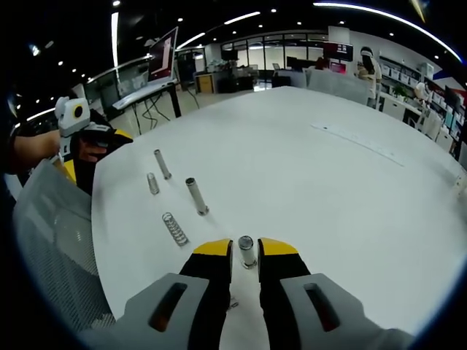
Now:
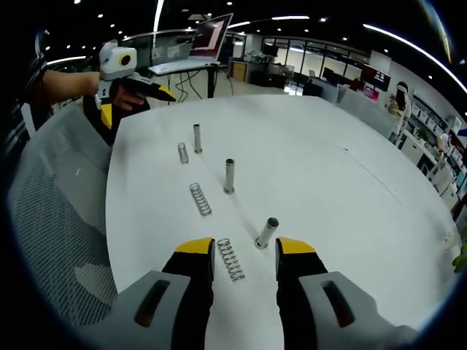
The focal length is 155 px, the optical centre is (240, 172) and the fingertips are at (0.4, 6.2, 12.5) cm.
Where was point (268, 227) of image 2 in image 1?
[241, 249]
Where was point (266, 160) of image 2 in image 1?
[239, 165]
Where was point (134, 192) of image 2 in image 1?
[115, 236]
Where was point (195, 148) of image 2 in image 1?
[164, 175]
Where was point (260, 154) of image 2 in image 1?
[231, 161]
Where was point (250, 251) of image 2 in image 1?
[239, 271]
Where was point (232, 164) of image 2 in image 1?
[193, 183]
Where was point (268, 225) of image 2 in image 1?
[241, 247]
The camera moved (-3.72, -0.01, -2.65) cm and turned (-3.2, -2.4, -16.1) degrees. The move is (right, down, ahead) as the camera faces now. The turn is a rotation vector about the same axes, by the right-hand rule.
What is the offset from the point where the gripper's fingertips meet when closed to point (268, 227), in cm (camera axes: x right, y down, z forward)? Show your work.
Same point in image 1: (241, 249)
Lens distortion: too large to triangulate
Depth ≈ 14.0 cm
Right of the camera ≈ 2.7 cm
Down from the camera ≈ 5.3 cm
From the fingertips = (right, down, depth) - fingertips = (2.7, 5.3, 14.0) - (0.4, 6.2, 12.5) = (2.3, -0.9, 1.5) cm
Is that point where the fingertips would close? maybe
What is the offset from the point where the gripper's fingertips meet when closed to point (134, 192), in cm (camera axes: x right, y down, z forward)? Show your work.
Same point in image 1: (115, 236)
Lens distortion: too large to triangulate
Depth ≈ 20.8 cm
Right of the camera ≈ -17.3 cm
Down from the camera ≈ 3.3 cm
From the fingertips = (right, down, depth) - fingertips = (-17.3, 3.3, 20.8) - (0.4, 6.2, 12.5) = (-17.7, -2.9, 8.3) cm
Is that point where the fingertips would close? no
